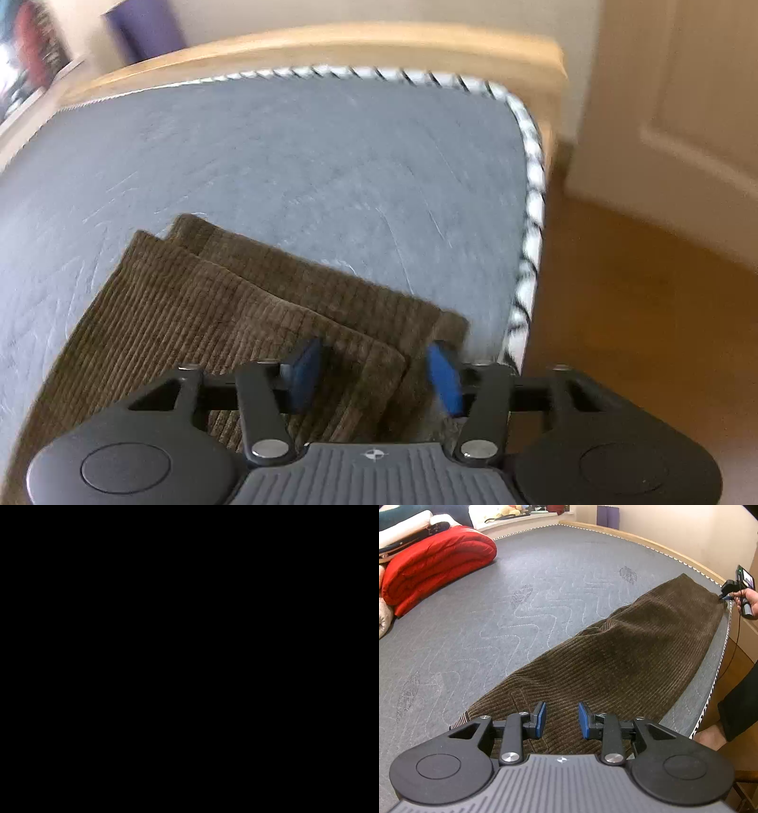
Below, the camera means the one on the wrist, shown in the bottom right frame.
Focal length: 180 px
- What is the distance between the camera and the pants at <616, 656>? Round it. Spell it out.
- Thirteen inches.
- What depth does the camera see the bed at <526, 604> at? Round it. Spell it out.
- Nineteen inches.
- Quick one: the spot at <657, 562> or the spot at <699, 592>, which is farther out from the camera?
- The spot at <657, 562>.
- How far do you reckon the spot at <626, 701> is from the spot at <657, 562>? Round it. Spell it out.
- Thirty-three inches.
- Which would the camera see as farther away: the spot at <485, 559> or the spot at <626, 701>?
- The spot at <485, 559>.
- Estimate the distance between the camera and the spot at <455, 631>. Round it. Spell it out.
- Seventeen inches.
